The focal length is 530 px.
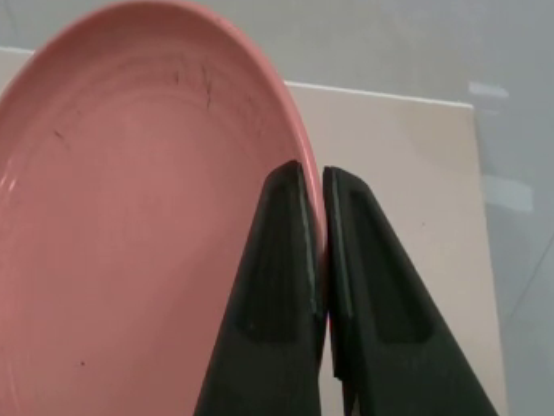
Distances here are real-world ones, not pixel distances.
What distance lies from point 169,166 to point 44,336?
8.3 centimetres

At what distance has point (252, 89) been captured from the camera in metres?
0.147

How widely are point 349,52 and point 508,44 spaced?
0.179 metres

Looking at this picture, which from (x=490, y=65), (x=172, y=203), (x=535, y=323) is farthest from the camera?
(x=535, y=323)

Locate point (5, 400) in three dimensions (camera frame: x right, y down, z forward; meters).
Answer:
(-0.101, 0.071, 0.194)

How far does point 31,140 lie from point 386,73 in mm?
512

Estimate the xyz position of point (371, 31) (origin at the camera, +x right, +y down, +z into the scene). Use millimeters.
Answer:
(110, -207, 608)

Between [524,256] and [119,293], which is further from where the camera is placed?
[524,256]

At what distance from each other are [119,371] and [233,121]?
8.9 centimetres

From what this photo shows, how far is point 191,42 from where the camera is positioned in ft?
0.542

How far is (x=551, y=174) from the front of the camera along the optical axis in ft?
2.274

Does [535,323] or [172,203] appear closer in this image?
[172,203]

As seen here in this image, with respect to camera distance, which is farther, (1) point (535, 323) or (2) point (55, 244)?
(1) point (535, 323)

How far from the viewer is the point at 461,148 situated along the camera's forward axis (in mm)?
620

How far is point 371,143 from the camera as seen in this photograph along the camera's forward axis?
607 mm

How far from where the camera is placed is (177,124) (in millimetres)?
171

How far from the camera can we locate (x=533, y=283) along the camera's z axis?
83.6 centimetres

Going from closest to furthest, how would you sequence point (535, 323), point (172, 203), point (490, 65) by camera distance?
point (172, 203), point (490, 65), point (535, 323)

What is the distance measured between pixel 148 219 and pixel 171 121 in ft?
0.109

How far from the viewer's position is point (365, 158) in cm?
58.7

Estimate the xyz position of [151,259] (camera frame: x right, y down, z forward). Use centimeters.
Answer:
(-4.1, 1.7, 17.2)

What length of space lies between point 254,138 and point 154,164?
0.044 metres

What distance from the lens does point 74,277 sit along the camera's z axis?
19.1 cm
